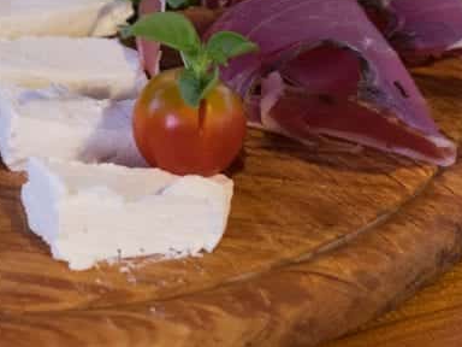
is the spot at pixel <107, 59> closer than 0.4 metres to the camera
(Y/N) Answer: N
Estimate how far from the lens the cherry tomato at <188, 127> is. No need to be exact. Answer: 0.56 metres
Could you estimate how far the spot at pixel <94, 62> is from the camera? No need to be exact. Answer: 0.62 metres
